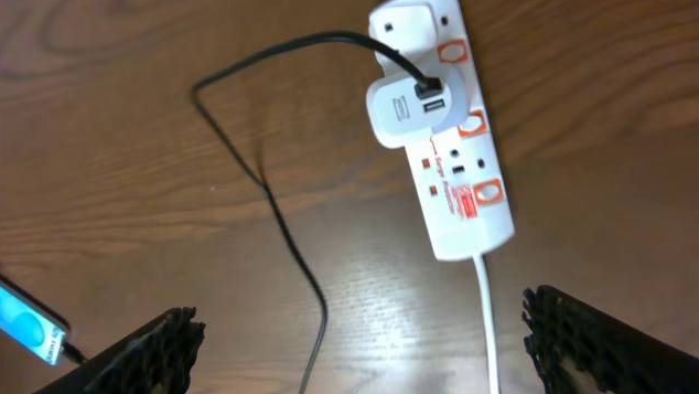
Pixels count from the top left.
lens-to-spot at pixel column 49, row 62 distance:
38.4cm
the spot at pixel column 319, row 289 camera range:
35.5cm
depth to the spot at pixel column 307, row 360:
37.5cm
